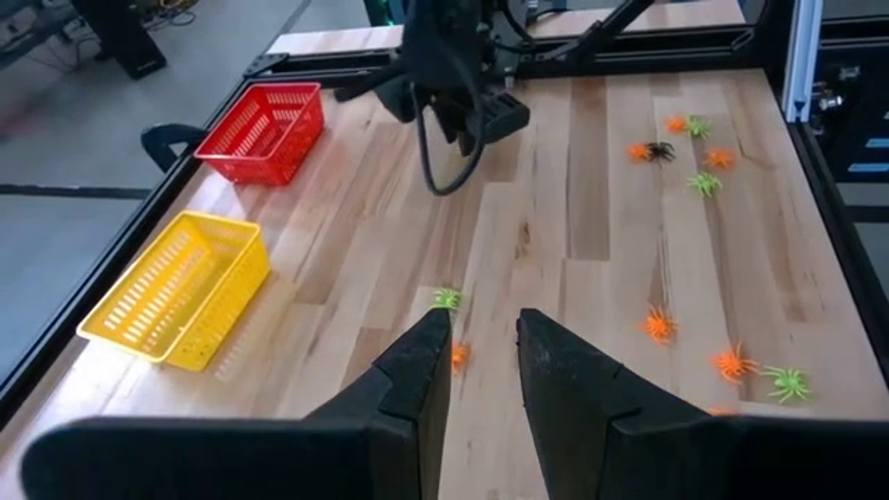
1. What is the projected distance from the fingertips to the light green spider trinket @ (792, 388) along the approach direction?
around 17.6 cm
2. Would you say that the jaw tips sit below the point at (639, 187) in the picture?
yes
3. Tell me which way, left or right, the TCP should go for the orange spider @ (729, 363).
right
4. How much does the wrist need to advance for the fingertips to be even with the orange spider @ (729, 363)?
around 19.7 cm
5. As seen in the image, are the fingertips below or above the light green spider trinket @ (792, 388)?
above
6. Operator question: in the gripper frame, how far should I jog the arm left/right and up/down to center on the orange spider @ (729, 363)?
right 20.5 cm, then down 14.0 cm
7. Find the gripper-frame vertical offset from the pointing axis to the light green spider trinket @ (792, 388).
down 14.7 cm
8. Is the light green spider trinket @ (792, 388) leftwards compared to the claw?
no
